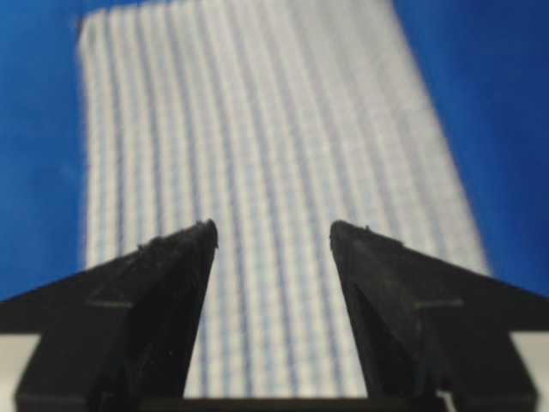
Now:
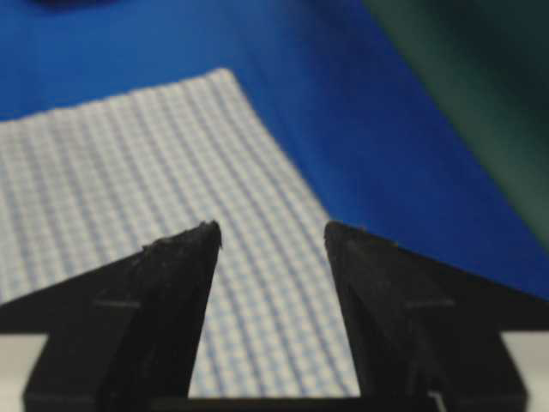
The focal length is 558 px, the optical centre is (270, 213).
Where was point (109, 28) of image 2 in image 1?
out of view
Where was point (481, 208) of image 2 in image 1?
out of view
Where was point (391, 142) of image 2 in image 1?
out of view
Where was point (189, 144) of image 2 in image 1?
[310, 57]
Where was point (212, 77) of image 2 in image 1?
out of view
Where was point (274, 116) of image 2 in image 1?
[413, 29]
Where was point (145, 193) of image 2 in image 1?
[256, 109]
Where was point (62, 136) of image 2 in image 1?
[176, 39]
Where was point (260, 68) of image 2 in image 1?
out of view
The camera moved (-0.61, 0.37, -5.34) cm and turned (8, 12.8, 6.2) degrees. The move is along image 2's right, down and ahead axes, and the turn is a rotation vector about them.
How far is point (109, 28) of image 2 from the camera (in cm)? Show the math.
Same point in image 1: out of view, so can't triangulate
Estimated depth: about 62.8 cm
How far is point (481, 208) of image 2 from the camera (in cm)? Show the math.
Same point in image 1: out of view, so can't triangulate
Estimated depth: about 51.6 cm
